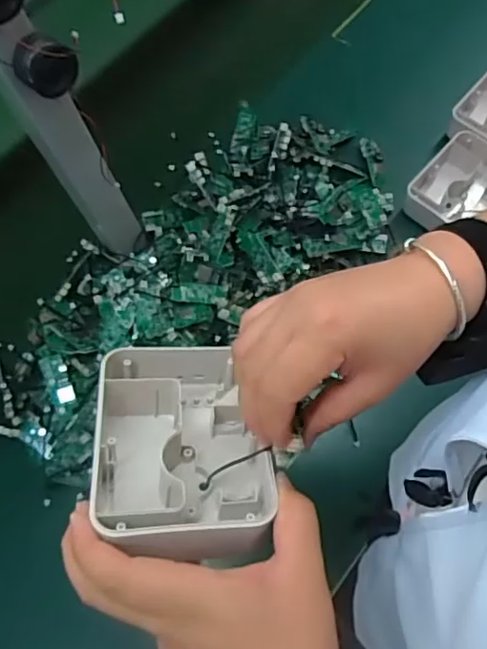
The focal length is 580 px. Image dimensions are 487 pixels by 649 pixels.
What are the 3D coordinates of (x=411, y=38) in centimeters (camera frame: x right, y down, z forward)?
(24.4, -41.3, 81.7)

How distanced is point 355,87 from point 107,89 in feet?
1.153

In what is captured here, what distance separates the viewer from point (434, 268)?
313 millimetres

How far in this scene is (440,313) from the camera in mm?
305

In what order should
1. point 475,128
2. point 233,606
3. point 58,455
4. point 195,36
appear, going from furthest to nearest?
point 195,36
point 475,128
point 58,455
point 233,606

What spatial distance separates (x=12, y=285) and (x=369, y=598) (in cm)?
53.8

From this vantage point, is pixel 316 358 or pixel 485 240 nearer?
pixel 316 358

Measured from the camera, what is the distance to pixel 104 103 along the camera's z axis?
852mm

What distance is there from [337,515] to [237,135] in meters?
0.483

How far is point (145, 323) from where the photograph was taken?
0.598 m

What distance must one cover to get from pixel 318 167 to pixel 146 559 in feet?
1.799

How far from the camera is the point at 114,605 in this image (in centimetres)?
29.1

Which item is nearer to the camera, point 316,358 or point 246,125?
point 316,358

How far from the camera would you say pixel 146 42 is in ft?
2.680

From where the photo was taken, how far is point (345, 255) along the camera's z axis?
0.673m

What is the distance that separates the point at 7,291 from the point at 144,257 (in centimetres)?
18.2

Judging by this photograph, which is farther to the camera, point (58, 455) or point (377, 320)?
point (58, 455)

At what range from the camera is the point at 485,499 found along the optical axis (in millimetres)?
231

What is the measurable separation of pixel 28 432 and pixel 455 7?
31.97 inches

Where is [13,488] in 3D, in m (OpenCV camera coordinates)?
(-0.261, 0.189, 0.706)

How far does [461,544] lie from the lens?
23.7cm

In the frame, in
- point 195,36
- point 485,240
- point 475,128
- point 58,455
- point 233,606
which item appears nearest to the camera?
point 233,606

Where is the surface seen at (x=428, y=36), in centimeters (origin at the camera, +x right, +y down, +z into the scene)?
(27.1, -41.8, 81.9)
